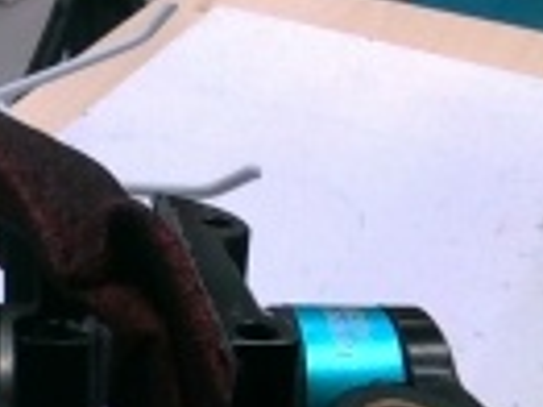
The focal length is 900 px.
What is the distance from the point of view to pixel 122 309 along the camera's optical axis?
8.9 centimetres

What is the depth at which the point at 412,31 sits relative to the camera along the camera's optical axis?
752 mm

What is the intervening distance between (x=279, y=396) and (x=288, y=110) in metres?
0.548

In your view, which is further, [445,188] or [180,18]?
[180,18]

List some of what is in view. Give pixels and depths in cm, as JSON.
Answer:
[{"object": "cloth", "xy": [64, 230], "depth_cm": 8.9}]

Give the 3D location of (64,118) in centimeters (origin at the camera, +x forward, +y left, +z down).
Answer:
(61.5, 14.2, -6.0)

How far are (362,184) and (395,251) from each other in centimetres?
6.1

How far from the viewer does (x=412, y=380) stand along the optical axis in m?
0.087

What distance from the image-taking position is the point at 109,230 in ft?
0.302

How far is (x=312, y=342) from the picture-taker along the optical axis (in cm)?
8.7

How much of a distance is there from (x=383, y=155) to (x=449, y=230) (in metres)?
0.076

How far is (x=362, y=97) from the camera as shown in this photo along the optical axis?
2.124 ft

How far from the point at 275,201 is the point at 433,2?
1324mm

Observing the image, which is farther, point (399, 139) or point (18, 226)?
point (399, 139)

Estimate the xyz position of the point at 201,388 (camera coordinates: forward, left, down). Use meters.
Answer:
(0.085, 0.007, 0.017)

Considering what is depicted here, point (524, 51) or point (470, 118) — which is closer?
point (470, 118)

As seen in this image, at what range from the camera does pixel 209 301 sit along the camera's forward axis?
0.089 metres

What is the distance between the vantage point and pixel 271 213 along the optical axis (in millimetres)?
536
